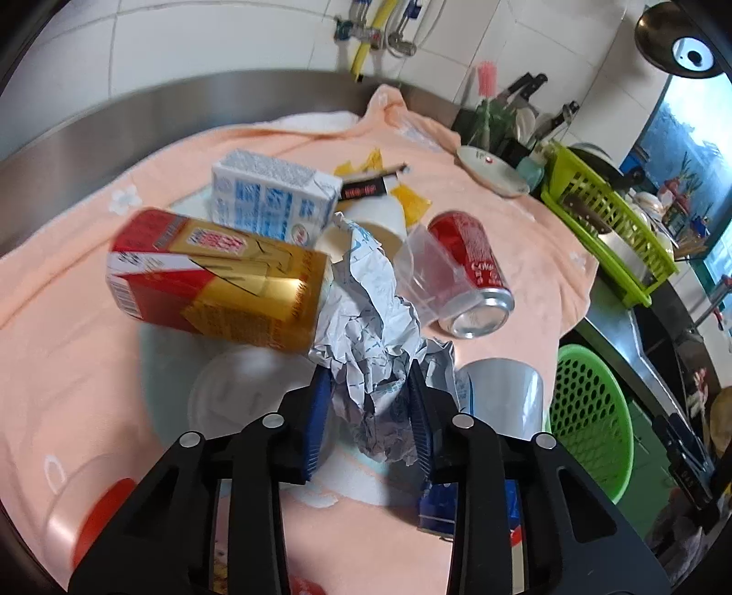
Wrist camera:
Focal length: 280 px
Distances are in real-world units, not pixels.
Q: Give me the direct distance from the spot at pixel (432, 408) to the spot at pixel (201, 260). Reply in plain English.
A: Best guess: 12.9 cm.
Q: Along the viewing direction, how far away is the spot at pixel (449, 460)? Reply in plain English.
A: 6.5 cm, roughly.
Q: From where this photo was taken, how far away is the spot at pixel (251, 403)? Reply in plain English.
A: It's about 14.5 cm away.
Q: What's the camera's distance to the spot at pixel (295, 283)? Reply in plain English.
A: It's roughly 14.4 cm from the lens.
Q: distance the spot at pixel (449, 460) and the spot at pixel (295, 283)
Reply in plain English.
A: Just about 11.1 cm.
